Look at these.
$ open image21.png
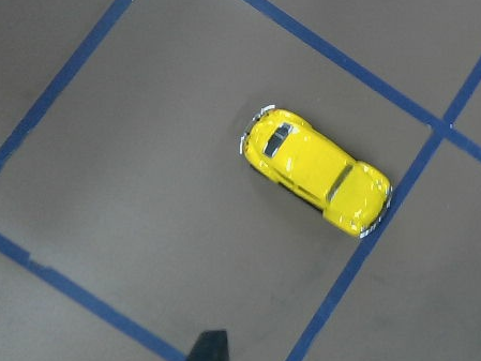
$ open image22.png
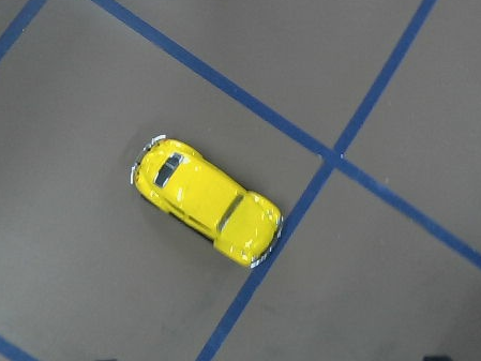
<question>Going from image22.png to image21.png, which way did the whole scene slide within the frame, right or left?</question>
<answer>right</answer>
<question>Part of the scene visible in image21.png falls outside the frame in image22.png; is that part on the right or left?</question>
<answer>left</answer>
